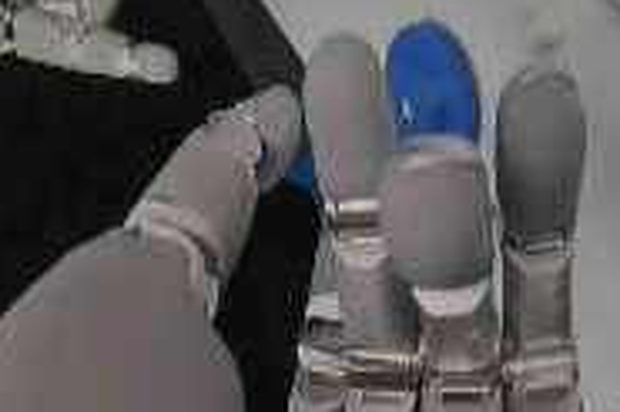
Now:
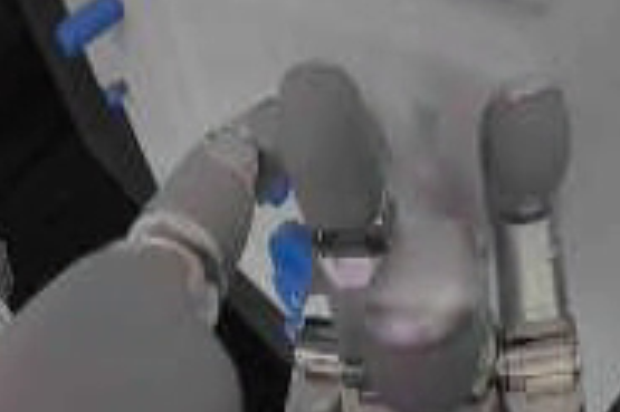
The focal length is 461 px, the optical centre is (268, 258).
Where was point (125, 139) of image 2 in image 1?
out of view
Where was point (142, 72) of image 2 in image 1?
out of view
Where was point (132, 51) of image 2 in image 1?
out of view
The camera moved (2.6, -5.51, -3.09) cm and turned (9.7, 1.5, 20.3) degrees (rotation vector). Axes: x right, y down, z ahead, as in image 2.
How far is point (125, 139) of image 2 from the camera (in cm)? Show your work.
In image 1: out of view, so can't triangulate
Estimated depth ≈ 46.0 cm
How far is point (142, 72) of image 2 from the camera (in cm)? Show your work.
In image 1: out of view, so can't triangulate
Estimated depth ≈ 25.4 cm
